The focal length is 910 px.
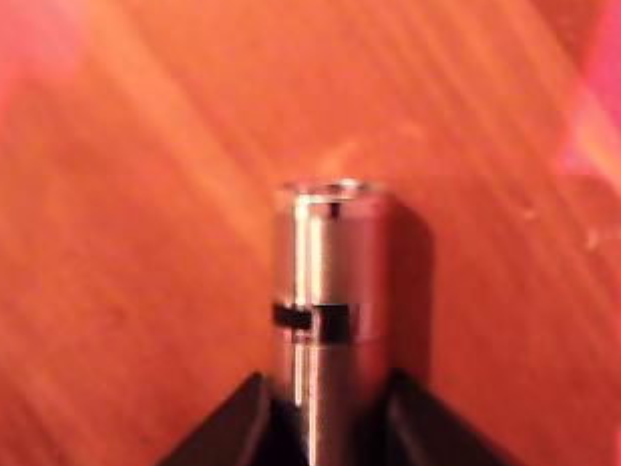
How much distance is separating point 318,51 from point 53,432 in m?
0.073

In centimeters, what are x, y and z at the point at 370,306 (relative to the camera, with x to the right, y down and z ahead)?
(0.8, 0.9, 11.6)

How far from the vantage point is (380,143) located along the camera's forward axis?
0.440 feet

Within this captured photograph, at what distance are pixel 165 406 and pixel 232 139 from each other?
0.043 metres

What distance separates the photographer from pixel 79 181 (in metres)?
0.138

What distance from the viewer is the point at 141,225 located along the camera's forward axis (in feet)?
0.454

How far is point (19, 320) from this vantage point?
142mm

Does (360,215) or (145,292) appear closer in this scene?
(360,215)

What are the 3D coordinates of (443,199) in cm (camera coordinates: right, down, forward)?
(2.0, -0.5, 13.5)

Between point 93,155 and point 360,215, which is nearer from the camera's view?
point 360,215

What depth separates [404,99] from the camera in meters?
0.133

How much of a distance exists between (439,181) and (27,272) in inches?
2.53

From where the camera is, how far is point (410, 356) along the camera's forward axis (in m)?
0.139

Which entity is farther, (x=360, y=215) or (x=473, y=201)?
(x=473, y=201)

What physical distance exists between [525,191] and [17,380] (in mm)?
83

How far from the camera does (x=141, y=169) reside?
0.137 metres

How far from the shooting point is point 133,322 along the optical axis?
14.1 centimetres

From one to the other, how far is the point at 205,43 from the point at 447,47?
0.035 metres

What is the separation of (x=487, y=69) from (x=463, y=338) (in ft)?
0.133

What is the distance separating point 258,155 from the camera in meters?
0.135

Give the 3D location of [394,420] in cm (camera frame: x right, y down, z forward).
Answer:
(1.1, 2.3, 11.5)
